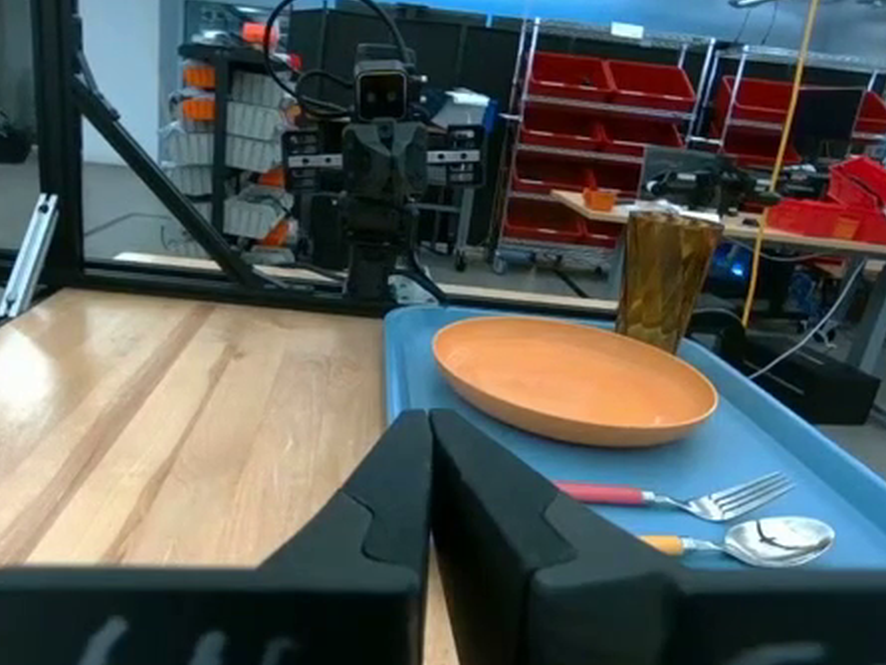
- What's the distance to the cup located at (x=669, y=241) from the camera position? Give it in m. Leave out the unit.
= 0.622
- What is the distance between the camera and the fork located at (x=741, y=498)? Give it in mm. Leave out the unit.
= 452
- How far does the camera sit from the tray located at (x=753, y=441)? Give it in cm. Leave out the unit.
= 53.6
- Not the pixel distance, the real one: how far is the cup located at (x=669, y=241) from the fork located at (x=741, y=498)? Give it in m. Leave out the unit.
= 0.267
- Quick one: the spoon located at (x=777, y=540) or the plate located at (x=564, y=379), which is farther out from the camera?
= plate
